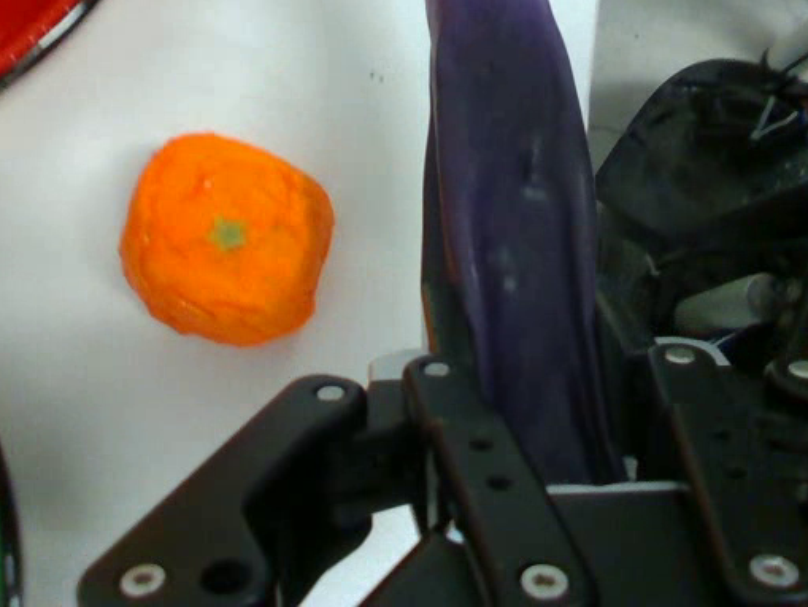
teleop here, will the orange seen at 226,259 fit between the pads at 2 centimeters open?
no

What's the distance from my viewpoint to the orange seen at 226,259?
approximately 10.1 inches

